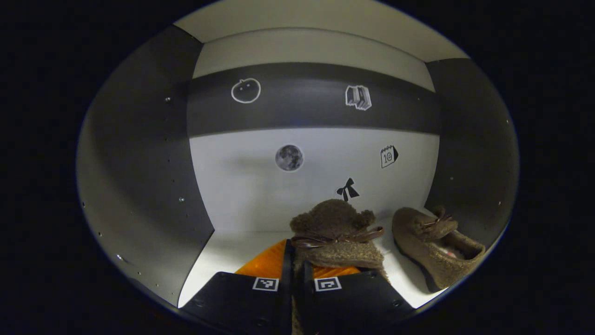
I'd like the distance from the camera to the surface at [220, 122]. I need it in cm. 19 centimetres
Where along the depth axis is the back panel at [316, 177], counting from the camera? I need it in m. 0.23 metres
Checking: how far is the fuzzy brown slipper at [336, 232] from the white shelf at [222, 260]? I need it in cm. 20 centimetres
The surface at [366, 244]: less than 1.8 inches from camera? No
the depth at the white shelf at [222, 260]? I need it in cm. 18 centimetres
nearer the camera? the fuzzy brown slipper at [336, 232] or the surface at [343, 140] The fuzzy brown slipper at [336, 232]
